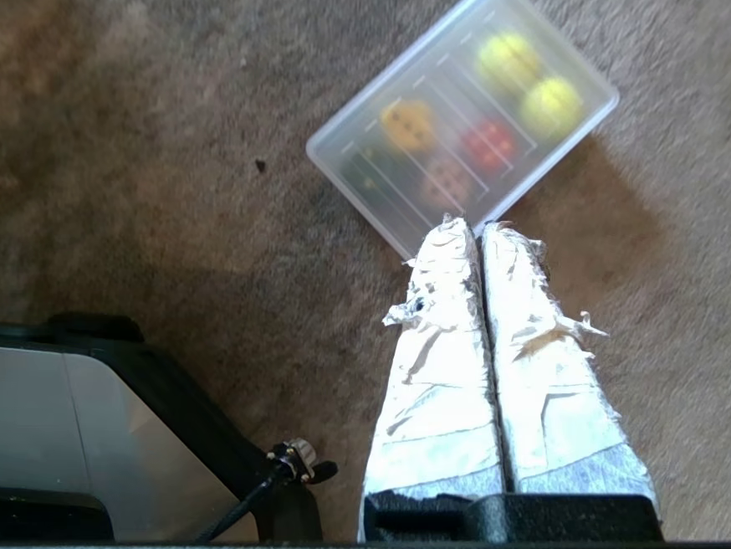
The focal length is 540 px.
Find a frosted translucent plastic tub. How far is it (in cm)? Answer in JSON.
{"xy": [482, 105], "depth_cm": 54.0}
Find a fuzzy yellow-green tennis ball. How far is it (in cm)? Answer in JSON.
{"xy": [552, 111], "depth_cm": 53.7}
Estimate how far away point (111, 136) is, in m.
0.585
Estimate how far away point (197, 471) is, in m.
0.344
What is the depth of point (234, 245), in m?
0.584
